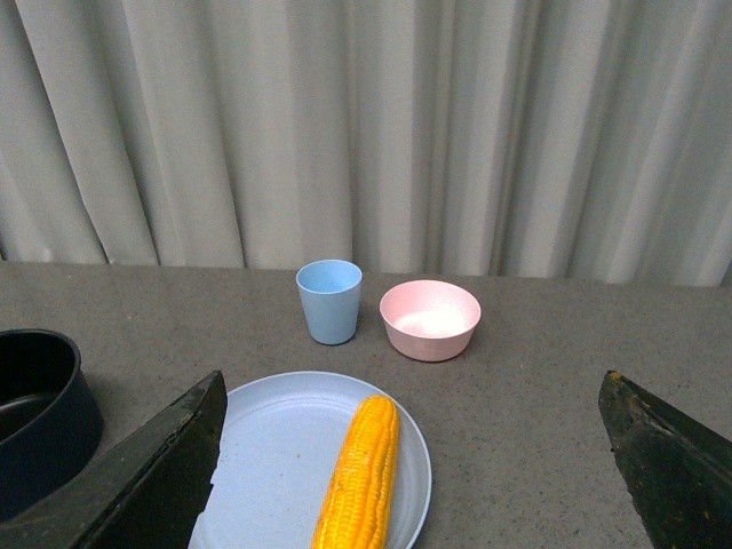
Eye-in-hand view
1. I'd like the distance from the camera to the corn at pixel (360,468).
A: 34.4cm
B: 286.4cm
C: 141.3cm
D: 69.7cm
A
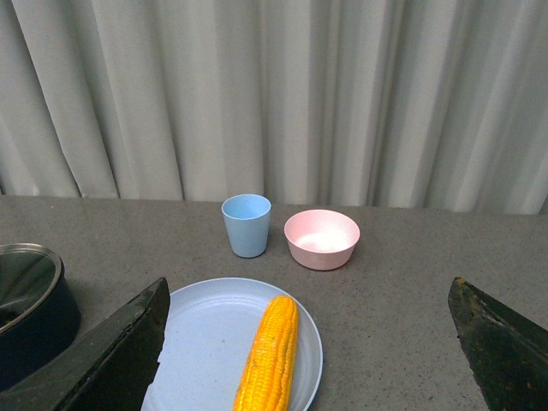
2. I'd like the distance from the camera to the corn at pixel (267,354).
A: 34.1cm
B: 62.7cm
A
